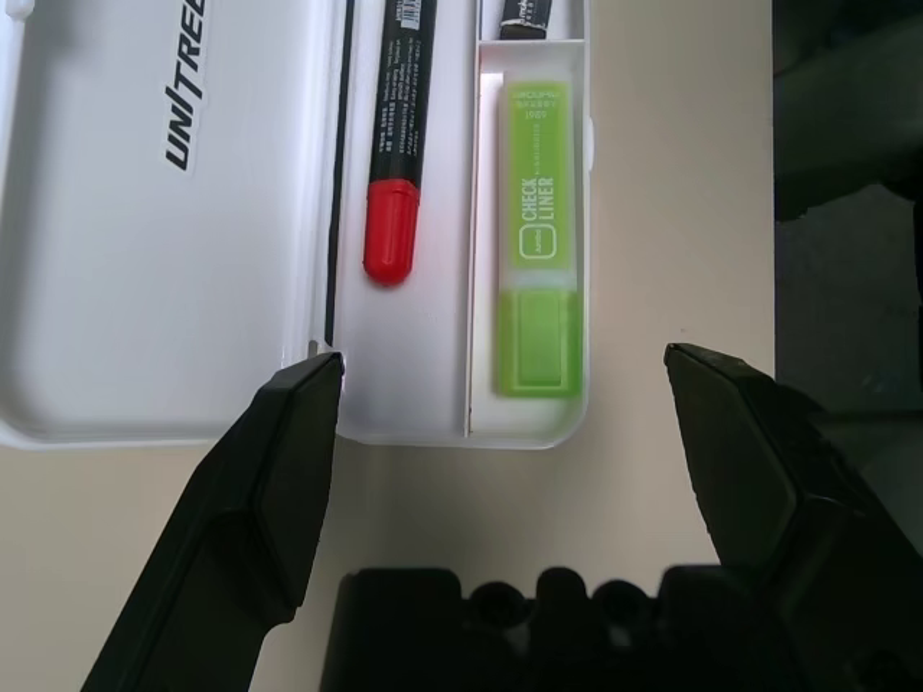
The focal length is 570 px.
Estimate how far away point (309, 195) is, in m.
0.183
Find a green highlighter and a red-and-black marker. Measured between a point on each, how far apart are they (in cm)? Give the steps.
Green highlighter: pixel (540, 313), depth: about 17.5 cm
Red-and-black marker: pixel (405, 58), depth: about 18.7 cm
Offset in the image plane: about 9.5 cm
Depth offset = 18.7 - 17.5 = 1.2 cm
Total distance = sqrt(offset in the image plane^2 + depth offset^2) = sqrt(9.5^2 + 1.2^2) = 9.6 cm
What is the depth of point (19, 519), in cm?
18.4
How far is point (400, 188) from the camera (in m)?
0.180
